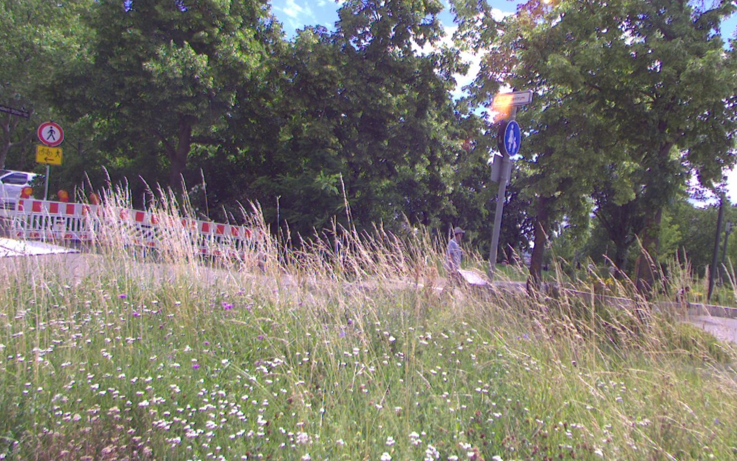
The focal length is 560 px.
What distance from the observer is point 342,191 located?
18.2m

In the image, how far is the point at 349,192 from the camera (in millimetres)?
18252

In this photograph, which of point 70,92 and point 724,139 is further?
point 70,92

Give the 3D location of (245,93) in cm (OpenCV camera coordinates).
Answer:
(-380, -412, 1782)

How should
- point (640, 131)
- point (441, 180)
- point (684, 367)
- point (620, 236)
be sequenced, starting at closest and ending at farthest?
point (684, 367), point (640, 131), point (441, 180), point (620, 236)

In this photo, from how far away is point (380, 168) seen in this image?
18122 mm

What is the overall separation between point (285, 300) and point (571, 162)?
667 cm

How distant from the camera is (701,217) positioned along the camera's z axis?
67068mm

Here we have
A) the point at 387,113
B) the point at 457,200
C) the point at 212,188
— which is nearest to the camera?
the point at 387,113

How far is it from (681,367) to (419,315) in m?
2.29

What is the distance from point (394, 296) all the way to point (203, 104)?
12395 millimetres

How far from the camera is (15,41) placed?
3019 centimetres

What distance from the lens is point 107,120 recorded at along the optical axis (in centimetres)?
2106

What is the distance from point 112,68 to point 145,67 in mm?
3530

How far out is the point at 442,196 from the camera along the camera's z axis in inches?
772

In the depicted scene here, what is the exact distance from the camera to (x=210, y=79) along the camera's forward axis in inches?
619

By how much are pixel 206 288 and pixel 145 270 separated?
0.54m

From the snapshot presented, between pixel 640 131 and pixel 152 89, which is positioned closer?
pixel 640 131

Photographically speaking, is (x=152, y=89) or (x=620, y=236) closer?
(x=152, y=89)

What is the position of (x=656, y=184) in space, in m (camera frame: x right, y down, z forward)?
(6.04, -0.92, 11.12)

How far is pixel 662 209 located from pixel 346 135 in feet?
37.0

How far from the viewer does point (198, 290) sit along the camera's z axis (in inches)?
214

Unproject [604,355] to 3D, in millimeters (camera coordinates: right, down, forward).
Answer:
(2675, 1361, 6056)
